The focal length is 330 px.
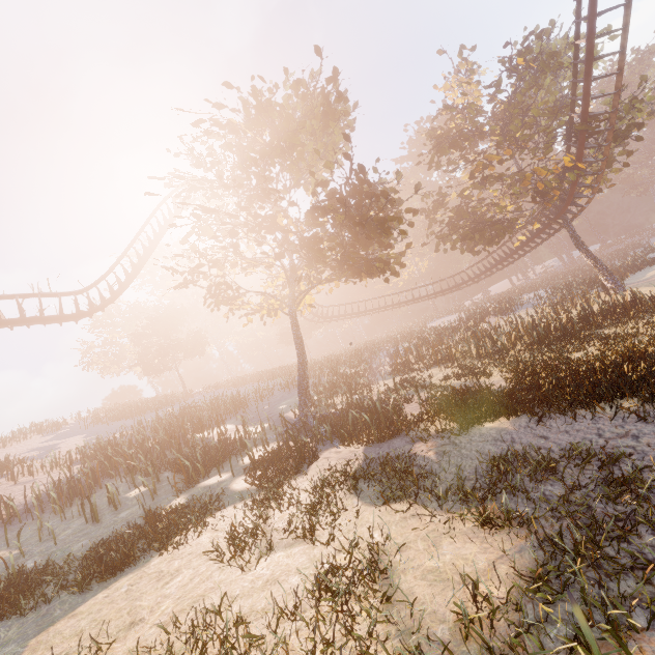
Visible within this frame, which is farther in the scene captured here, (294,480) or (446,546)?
(294,480)

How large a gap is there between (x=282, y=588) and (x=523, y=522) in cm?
378

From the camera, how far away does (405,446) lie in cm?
942

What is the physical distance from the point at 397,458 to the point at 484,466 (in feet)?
7.68

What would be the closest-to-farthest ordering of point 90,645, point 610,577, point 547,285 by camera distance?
point 610,577, point 90,645, point 547,285

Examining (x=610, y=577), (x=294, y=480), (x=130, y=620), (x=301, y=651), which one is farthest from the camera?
(x=294, y=480)

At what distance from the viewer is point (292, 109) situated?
1429 centimetres

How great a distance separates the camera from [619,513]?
4307 millimetres

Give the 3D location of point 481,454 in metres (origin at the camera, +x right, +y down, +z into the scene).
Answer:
(3.47, 2.86, 7.50)

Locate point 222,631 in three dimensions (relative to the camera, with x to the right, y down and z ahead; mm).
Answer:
(-1470, 4243, 4626)

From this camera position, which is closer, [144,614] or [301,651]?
[301,651]

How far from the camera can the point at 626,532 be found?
407 centimetres

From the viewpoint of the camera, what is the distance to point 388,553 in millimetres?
5013

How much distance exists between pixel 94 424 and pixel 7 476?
17290 millimetres

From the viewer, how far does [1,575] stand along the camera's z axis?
28.9 ft

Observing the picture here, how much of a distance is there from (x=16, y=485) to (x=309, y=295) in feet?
59.6

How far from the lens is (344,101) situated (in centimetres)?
1418

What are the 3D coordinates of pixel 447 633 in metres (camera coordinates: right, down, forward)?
(1.34, 3.42, 3.72)

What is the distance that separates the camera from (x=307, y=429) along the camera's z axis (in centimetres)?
1427

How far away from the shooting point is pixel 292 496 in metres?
8.26

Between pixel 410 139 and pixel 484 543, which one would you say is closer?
pixel 484 543

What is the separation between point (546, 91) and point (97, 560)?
33281 mm

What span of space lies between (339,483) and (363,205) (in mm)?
9161
